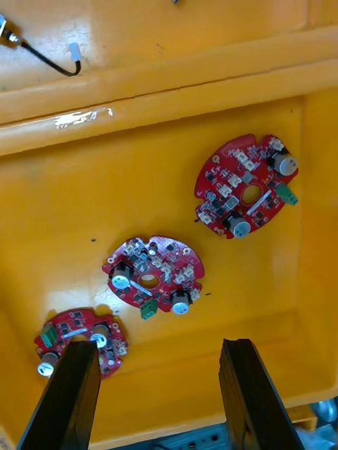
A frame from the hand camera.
How much distance separates the camera from the spot at pixel [257, 79]? (in mm) Tell me briefly.
Answer:
It's about 149 millimetres away.
From this vantage point, how far off is the spot at pixel [77, 62]? (in mm) Tell me briefly.
Answer:
I'd estimate 193 millimetres.
Tell me which of the boards located at [156, 271] and the spot at pixel [306, 317] sits nearer to the lens. Tell me briefly.
Answer:
Closer: the boards located at [156, 271]
From where this photo was taken, how far away is the spot at pixel [309, 49]? (in mm) Tell me briefly.
Answer:
Close to 145 millimetres.
Find the distance between the spot at pixel [163, 219] and the camera. (in mm) Tell me briefly.
Answer:
Looks like 247 millimetres.
